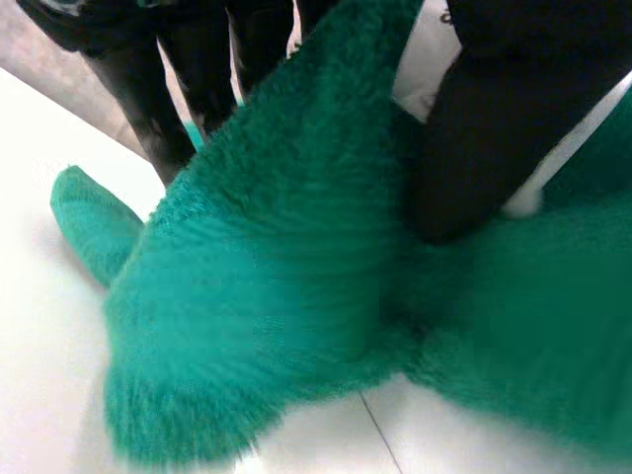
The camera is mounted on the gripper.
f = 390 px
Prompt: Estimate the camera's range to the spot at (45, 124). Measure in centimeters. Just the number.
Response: 40.6

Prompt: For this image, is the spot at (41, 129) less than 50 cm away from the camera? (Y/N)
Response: Y.

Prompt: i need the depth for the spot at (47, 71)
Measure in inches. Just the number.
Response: 17.8

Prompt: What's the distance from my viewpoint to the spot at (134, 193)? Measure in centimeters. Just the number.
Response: 42.1

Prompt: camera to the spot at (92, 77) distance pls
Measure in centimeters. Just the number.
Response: 46.7

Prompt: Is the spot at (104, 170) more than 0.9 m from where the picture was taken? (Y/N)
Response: N.

